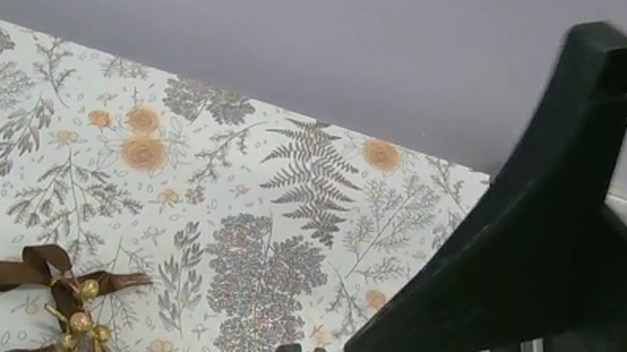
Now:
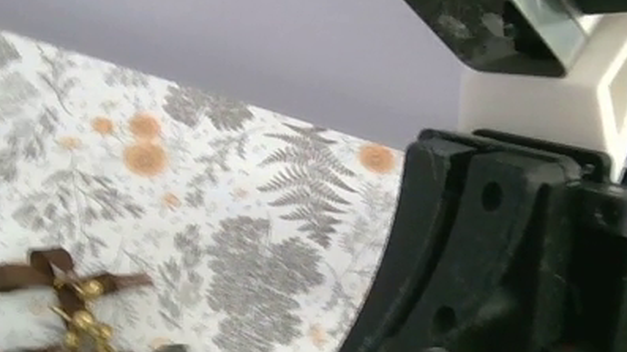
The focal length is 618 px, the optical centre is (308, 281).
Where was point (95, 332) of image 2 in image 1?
[92, 333]
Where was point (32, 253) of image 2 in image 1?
[27, 250]
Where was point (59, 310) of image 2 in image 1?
[54, 310]
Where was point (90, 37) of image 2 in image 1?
[88, 27]
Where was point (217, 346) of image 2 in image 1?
[218, 348]
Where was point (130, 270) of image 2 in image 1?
[128, 269]
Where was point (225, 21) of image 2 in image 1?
[227, 12]
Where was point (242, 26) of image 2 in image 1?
[245, 17]
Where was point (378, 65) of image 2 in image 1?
[384, 59]
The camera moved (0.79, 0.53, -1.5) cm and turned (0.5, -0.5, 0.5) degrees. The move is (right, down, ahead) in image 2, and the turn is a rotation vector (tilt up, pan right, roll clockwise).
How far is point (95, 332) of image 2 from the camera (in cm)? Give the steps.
Same point in image 1: (92, 333)
Lens distortion: small
Corrected for the turn = (92, 333) rotated by (-0.5, 0.5, -0.5) degrees = (98, 340)
Disparity in y = 340 − 332 = 8 px, too small to triangulate
Depth ≈ 45.0 cm
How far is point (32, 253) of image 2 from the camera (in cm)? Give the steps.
Same point in image 1: (27, 250)
Lens distortion: small
Corrected for the turn = (27, 250) rotated by (-0.5, 0.5, -0.5) degrees = (33, 258)
Disparity in y = 258 − 253 = 5 px, too small to triangulate
Depth ≈ 47.8 cm
